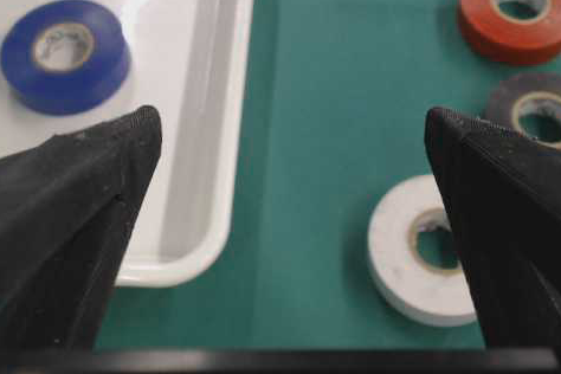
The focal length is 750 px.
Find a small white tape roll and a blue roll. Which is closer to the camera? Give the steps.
Small white tape roll: pixel (431, 295), depth ≈ 37.3 cm
Blue roll: pixel (63, 55), depth ≈ 47.0 cm
Compare the depths: 37.3 < 47.0
Closer to the camera: small white tape roll
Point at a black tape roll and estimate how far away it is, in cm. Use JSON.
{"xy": [532, 98], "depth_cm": 43.5}
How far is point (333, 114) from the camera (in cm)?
45.5
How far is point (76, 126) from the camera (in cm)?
45.4
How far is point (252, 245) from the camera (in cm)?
41.0
